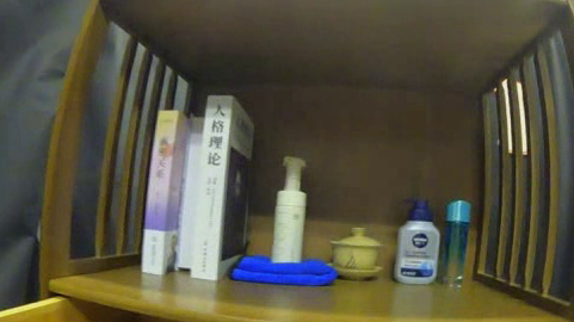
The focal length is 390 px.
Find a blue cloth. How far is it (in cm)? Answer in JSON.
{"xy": [307, 272], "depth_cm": 51.5}
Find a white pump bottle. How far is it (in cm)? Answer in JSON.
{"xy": [291, 198], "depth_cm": 58.0}
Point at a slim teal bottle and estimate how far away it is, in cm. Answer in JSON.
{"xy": [456, 228], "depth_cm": 55.1}
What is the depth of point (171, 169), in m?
0.499
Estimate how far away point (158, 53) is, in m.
0.549
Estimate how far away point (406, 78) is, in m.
0.599
